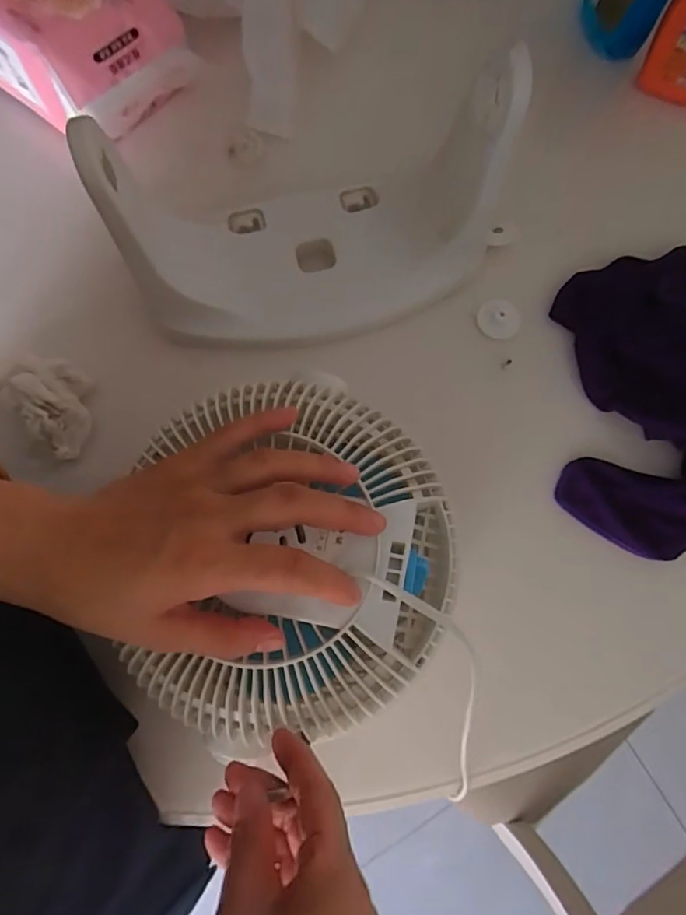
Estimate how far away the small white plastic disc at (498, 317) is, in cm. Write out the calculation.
Edge pixels: (475, 320), (520, 320)
True span ≈ 3.8 cm
Span in pixels = 520 - 475 = 45 px
Focal length ≈ 510 px
Depth = focal length * true span / span in pixels = 510 * 3.8 / 45 = 43.1 cm
